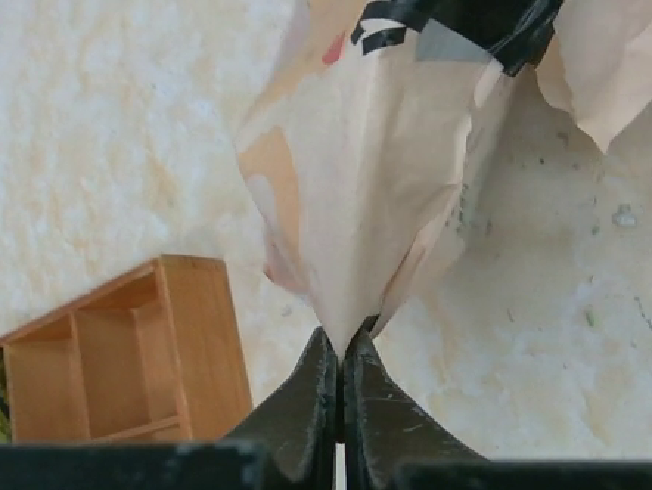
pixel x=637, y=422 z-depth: 8.5 in
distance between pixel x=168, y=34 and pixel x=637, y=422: 14.4 in
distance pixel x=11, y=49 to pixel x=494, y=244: 19.3 in
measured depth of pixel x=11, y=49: 21.1 in
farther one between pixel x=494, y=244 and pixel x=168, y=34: pixel x=168, y=34
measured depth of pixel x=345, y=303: 5.0 in
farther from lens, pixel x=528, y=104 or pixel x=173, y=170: pixel x=173, y=170
